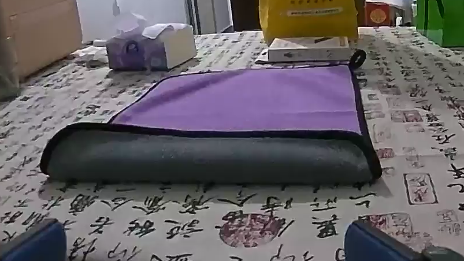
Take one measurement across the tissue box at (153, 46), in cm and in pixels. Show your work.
Physical span ≈ 16.2 cm
Edges: (106, 49), (195, 45)
Span in pixels = √((195 - 106)² + (49 - 45)²) = 89 px
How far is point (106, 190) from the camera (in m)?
0.35
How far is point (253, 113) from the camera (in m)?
0.47
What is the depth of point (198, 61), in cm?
75.6
